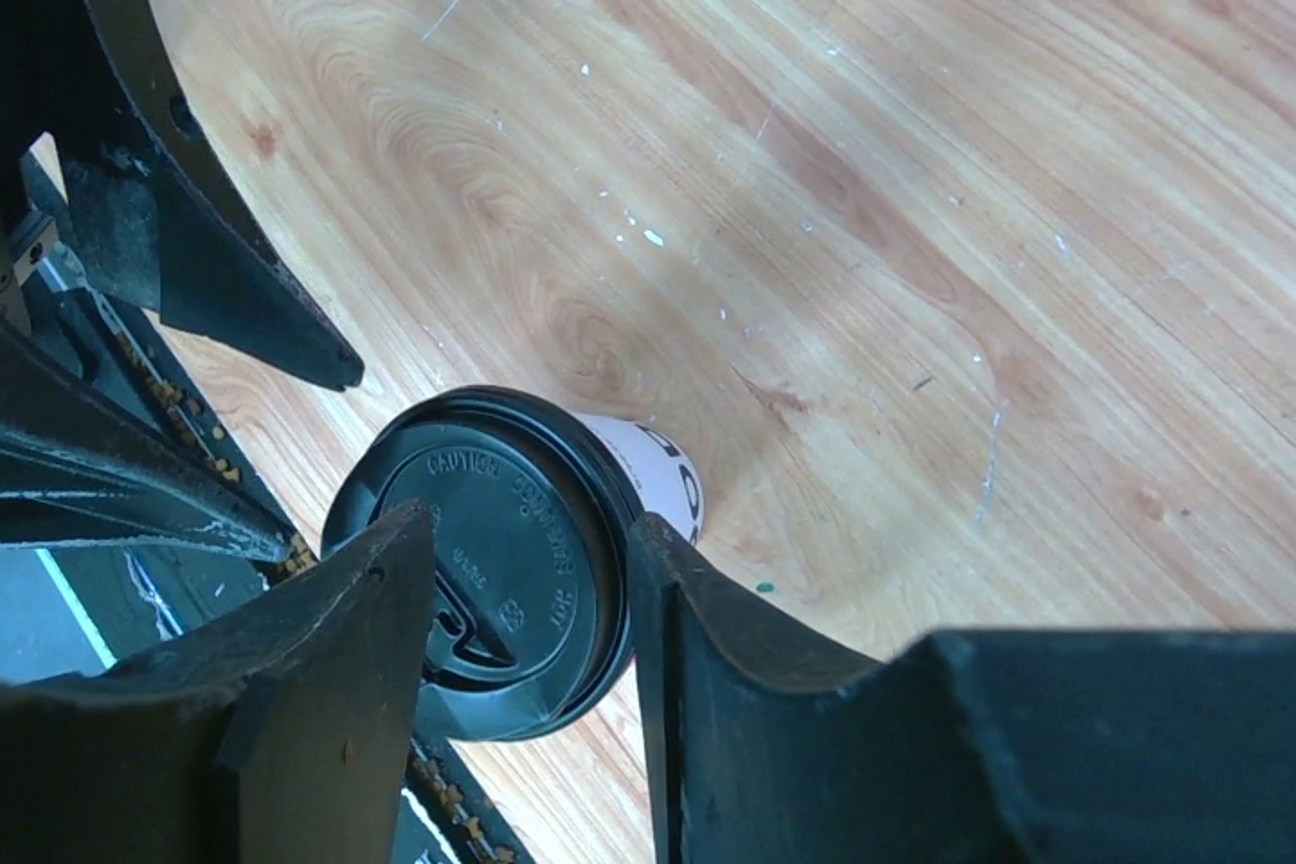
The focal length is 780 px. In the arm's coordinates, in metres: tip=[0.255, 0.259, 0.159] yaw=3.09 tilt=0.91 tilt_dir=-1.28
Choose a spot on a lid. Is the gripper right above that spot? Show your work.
Lid: pixel (490, 454)
Where the gripper would land: (578, 505)
Error right in the picture ≈ -0.022 m
Error up in the picture ≈ 0.011 m
Picture right, in the arm's axes = (cos(yaw), sin(yaw)) = (cos(3.09), sin(3.09)) = (-0.999, 0.052)
Picture up, in the arm's axes = (-sin(yaw), cos(yaw)) = (-0.052, -0.999)
Move = error right · picture right + error up · picture up = -0.022 · (-0.999, 0.052) + 0.011 · (-0.052, -0.999) = (0.021, -0.012) m
Target = tip + move = (0.255, 0.259) + (0.021, -0.012) = (0.276, 0.247) m
Length of the move = √(0.021² + (-0.012)²) = 0.024 m
Lined up (within 0.02 m)? 0.024 ≥ 0.02, so no
